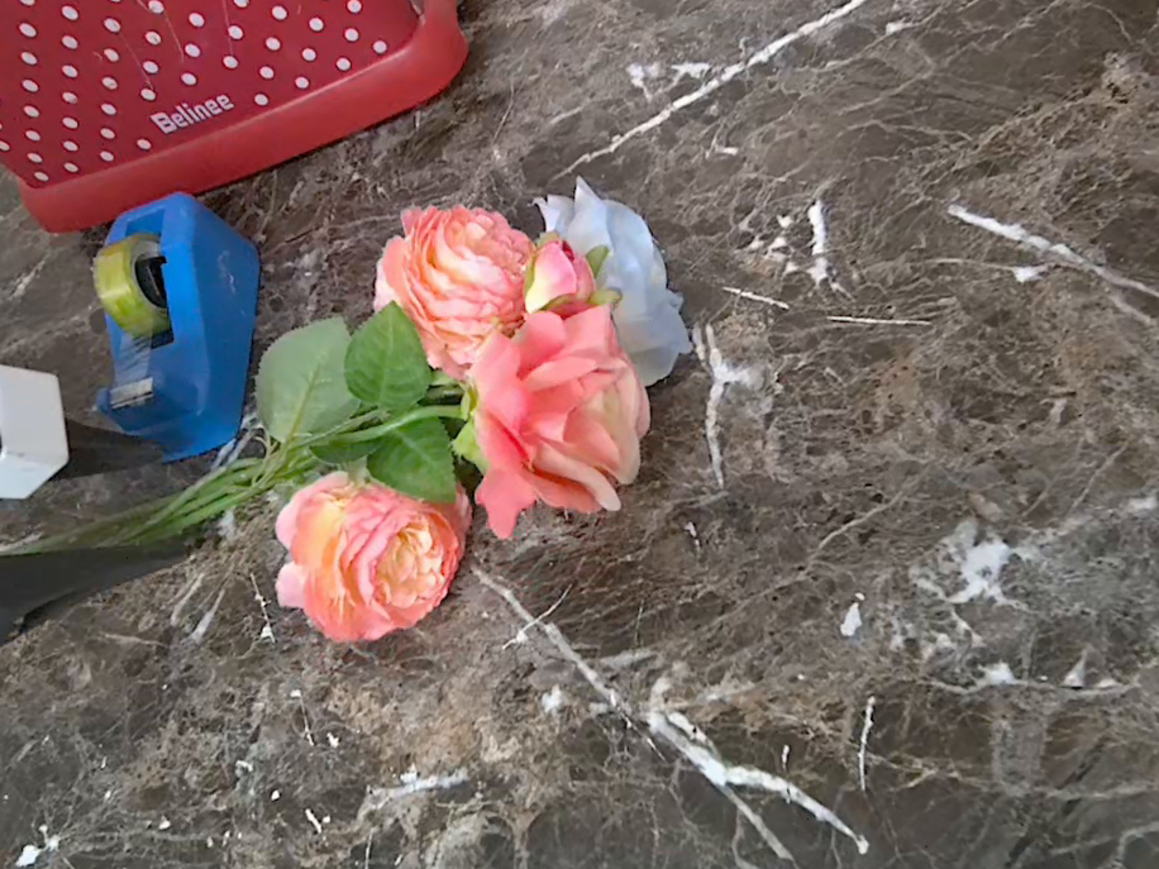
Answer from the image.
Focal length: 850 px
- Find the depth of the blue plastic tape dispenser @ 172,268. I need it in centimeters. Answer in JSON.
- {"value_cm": 41.0}
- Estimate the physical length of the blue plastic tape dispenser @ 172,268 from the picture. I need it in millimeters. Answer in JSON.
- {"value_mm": 122}
